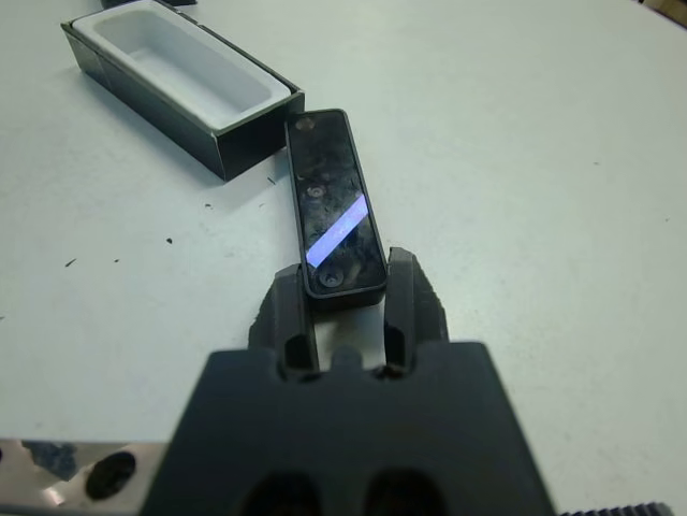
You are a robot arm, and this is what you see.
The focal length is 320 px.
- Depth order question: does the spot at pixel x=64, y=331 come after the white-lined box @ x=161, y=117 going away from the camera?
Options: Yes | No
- No
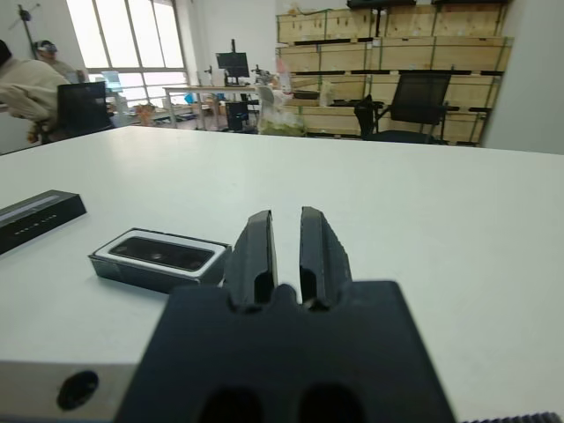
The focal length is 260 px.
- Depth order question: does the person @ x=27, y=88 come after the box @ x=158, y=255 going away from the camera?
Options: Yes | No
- Yes
